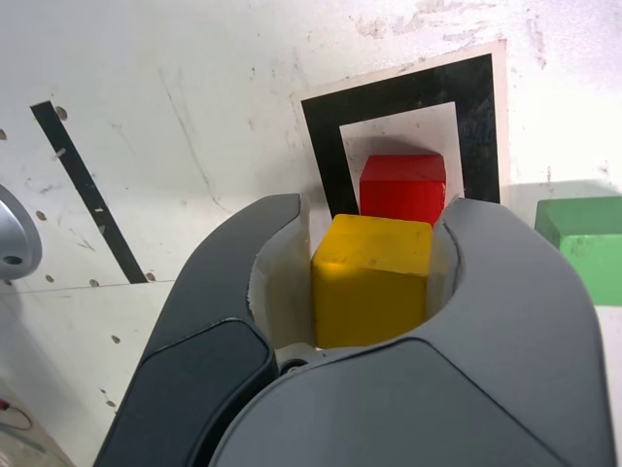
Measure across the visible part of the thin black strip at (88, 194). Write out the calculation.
Actual span ≈ 14.9 cm
Opposite edges: (39, 104), (138, 283)
Span in pixels = √((138 − 39)² + (283 − 104)²) = 205 px
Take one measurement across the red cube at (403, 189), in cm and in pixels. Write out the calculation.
Actual span ≈ 4.0 cm
Opposite edges: (359, 189), (445, 189)
Span in pixels = 445 − 359 = 86 px
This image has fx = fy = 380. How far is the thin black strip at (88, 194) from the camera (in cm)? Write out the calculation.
Depth = focal length × actual span ÷ span in pixels = 380 × 14.9 ÷ 205 = 27.6 cm
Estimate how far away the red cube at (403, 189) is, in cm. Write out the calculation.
Depth = focal length × actual span ÷ span in pixels = 380 × 4.0 ÷ 86 = 17.7 cm
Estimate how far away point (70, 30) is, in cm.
22.6
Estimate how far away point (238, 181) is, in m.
0.25
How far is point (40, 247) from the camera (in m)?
0.33
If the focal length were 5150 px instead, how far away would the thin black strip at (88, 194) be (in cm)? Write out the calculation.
Depth = focal length × actual span ÷ span in pixels = 5150 × 14.9 ÷ 205 = 374.3 cm
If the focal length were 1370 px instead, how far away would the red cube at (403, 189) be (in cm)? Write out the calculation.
Depth = focal length × actual span ÷ span in pixels = 1370 × 4.0 ÷ 86 = 63.7 cm
